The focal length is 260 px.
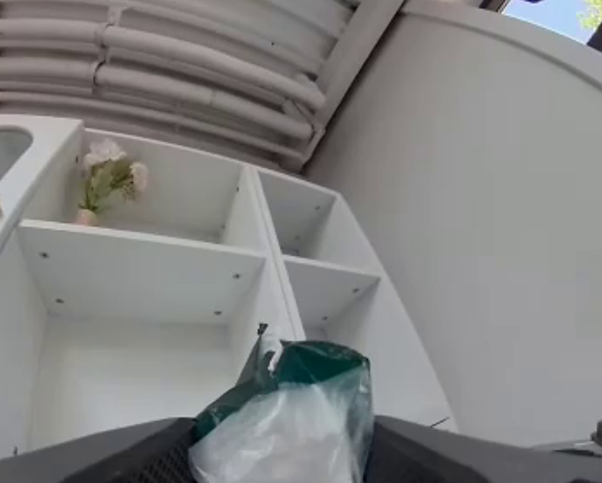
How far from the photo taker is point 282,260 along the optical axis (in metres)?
0.464

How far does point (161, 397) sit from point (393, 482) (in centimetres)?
49.3

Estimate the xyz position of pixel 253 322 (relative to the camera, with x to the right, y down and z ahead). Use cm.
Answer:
(-8.7, 14.9, 45.5)

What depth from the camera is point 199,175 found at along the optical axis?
0.644 metres

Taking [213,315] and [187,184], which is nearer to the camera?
[213,315]

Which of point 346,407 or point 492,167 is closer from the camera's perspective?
point 346,407

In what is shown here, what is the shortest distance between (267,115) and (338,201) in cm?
68.0

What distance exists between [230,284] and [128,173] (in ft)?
1.106

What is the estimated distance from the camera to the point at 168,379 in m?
0.421

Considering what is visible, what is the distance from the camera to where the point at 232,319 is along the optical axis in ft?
1.791

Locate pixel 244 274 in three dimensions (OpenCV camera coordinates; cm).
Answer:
(-10.2, 5.9, 46.2)

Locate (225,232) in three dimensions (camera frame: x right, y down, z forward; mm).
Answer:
(-209, -27, 712)

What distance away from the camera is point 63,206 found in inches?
16.23

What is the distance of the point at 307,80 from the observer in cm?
144.9

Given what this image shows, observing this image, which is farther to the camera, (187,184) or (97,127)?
(97,127)

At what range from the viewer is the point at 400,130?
1110 mm

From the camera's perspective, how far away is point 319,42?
141.5 centimetres

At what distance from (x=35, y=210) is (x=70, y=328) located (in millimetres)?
243

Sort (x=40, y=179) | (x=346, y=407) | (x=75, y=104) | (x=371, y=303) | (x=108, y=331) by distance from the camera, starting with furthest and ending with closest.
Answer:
(x=75, y=104)
(x=371, y=303)
(x=108, y=331)
(x=40, y=179)
(x=346, y=407)

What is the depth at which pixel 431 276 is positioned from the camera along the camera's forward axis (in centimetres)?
85.8

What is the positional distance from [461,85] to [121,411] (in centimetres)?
140.3

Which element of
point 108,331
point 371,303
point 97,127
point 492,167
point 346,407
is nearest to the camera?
point 346,407

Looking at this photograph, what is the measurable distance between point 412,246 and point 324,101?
82.6 cm
